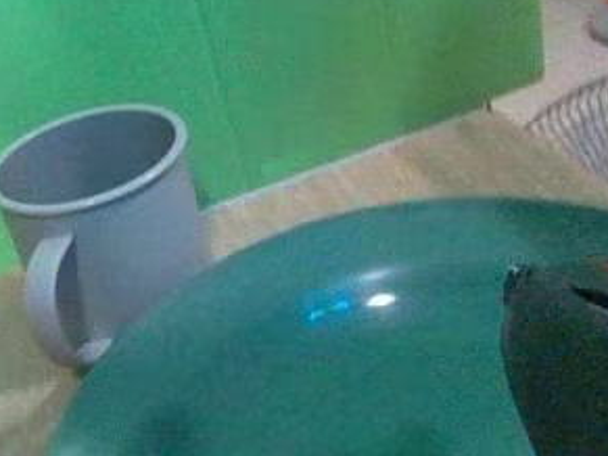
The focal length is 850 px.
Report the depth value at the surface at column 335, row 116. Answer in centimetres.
It's 44 centimetres away.

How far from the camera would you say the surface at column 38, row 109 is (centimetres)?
Maybe 38 centimetres.

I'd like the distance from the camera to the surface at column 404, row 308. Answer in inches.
Somewhere near 12 inches.

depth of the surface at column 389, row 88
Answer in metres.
Maybe 0.44 metres.

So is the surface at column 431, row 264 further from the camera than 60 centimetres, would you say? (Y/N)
N

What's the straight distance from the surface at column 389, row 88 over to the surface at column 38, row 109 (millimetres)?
Estimated: 175 millimetres.

